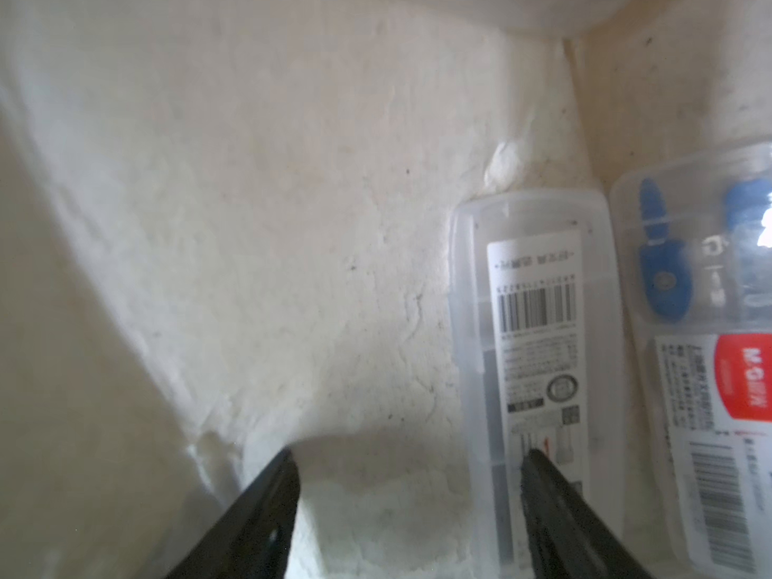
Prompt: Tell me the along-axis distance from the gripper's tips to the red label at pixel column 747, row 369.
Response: 0.7 centimeters

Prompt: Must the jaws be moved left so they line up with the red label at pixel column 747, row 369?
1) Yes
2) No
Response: 2

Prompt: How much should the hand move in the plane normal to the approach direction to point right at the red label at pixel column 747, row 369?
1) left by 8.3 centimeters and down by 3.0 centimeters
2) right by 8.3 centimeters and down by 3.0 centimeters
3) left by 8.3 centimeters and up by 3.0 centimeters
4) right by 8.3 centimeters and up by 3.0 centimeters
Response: 4

